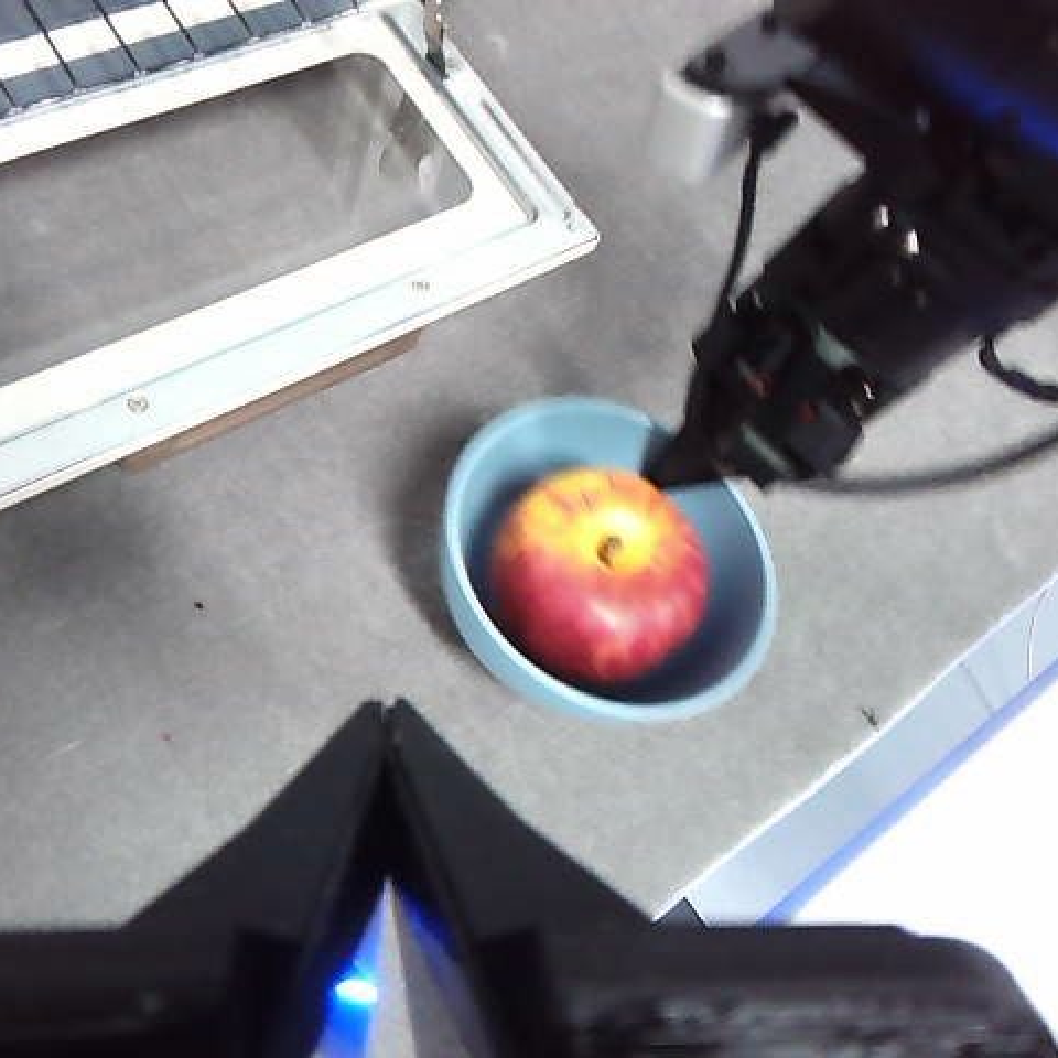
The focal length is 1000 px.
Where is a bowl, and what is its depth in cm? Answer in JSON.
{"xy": [552, 435], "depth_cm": 36.9}
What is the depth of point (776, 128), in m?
0.29
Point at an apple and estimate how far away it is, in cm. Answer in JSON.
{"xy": [600, 571], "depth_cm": 33.4}
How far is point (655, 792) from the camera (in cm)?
37.9
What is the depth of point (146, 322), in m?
0.41
